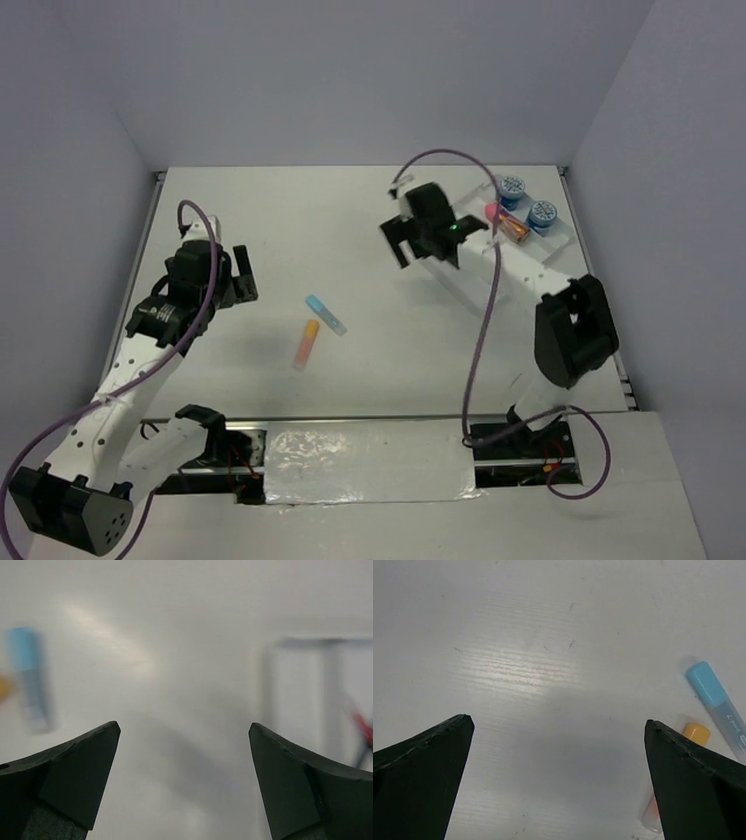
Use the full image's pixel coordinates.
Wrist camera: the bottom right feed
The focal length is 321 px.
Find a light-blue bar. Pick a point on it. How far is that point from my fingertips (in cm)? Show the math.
Where the fingertips would meet: at (556, 725), depth ~ 14.9 cm
Light-blue bar: at (723, 711), depth ~ 32.2 cm
Forward = object depth - fingertip depth = 32.2 - 14.9 = 17.3 cm
Right of the fingertips ~ 16.2 cm
Down from the fingertips ~ 0.6 cm
Distance = sqrt(forward**2 + right**2 + down**2) = sqrt(17.3**2 + 16.2**2 + 0.6**2) = 23.7 cm
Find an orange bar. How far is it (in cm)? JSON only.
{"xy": [695, 732], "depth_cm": 32.1}
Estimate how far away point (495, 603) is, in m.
0.329
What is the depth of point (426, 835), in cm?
10.6
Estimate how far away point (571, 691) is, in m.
0.330
